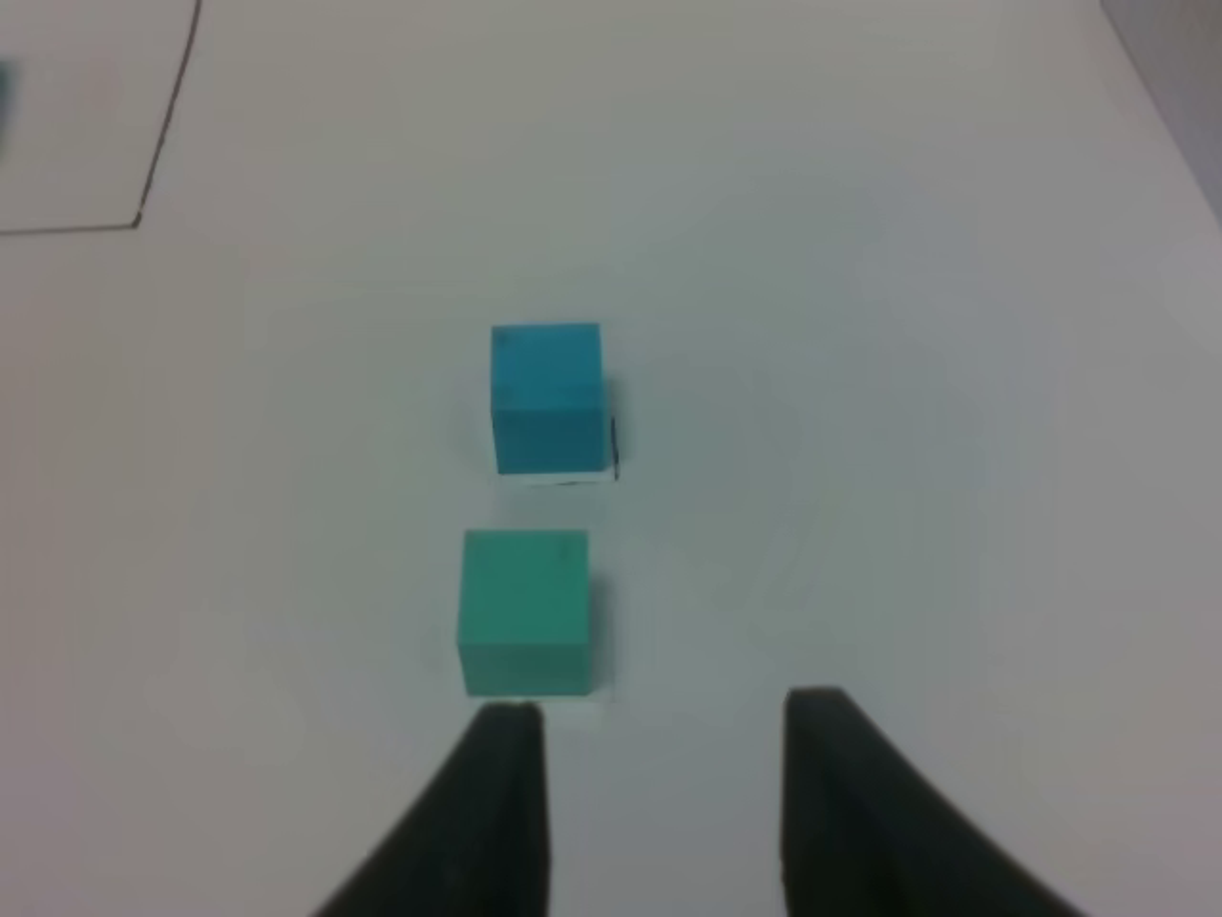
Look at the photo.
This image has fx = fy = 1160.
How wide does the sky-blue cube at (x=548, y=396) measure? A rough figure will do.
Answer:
My estimate is 0.04 m.
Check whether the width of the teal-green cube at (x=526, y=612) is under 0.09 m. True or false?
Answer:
True.
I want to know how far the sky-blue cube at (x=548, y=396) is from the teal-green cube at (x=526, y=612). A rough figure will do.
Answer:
roughly 0.09 m
